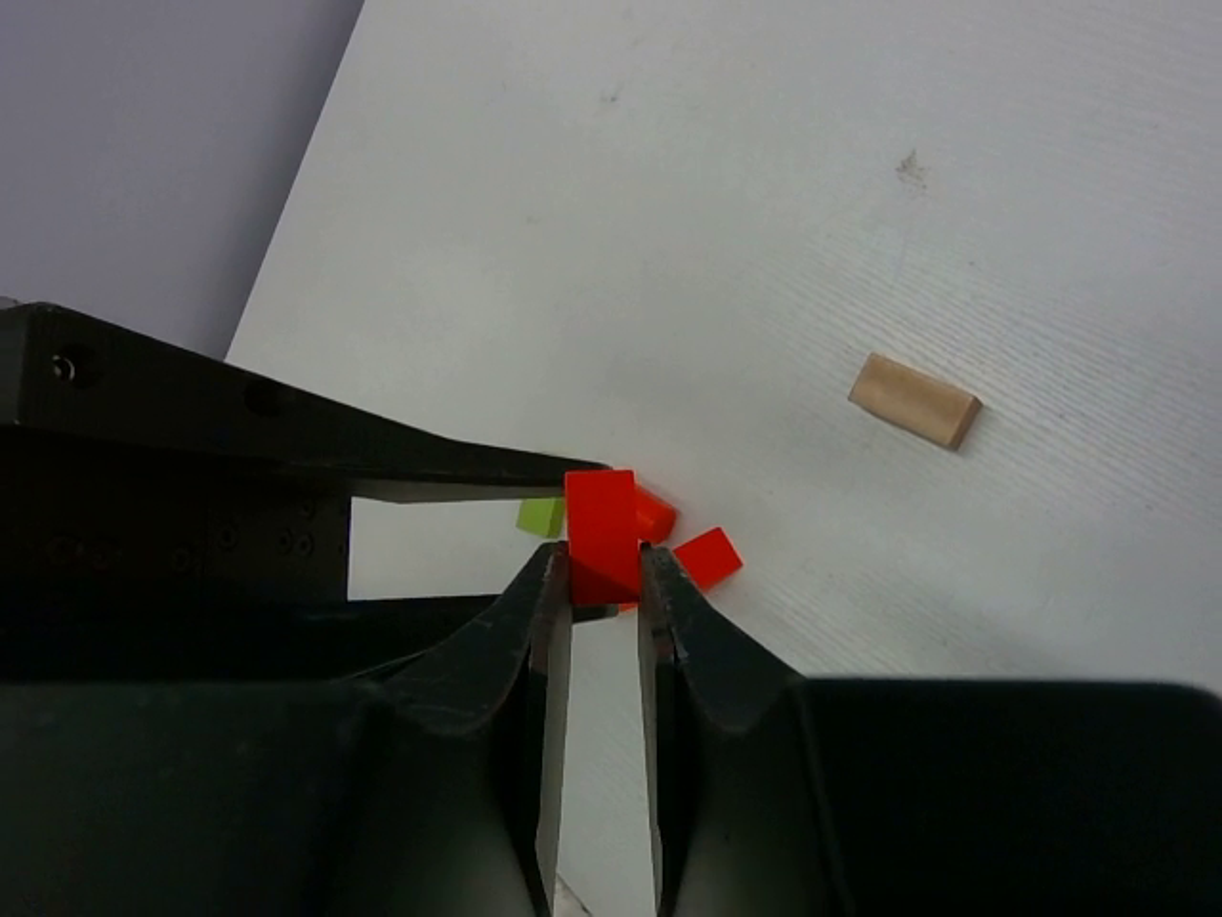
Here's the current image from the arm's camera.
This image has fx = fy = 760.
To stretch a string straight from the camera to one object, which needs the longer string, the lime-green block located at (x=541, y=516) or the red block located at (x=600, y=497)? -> the lime-green block
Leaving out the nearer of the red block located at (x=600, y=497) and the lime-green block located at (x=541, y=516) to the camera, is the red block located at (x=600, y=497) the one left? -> no
